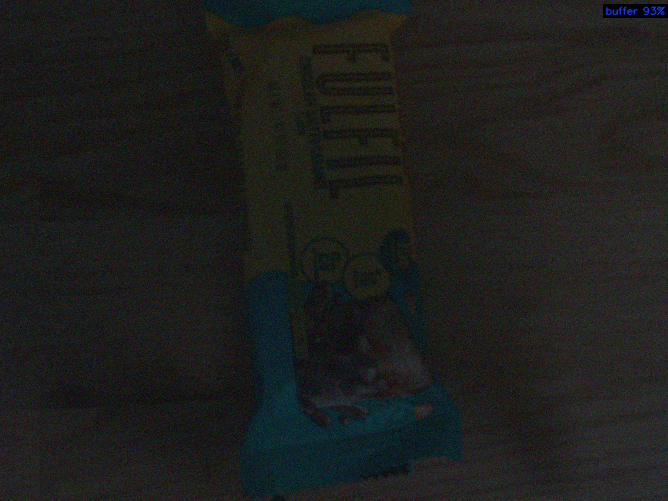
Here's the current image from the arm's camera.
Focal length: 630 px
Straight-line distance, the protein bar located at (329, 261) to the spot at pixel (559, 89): 9 cm.
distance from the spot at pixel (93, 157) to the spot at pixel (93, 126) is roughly 1 cm
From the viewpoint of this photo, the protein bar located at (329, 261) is 16 cm away.
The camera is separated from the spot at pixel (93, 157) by 18 cm.
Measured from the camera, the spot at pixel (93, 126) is 18 cm away.
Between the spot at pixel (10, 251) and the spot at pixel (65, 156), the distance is 3 cm.
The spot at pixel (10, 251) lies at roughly 17 cm from the camera.
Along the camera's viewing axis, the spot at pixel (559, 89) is 19 cm out.
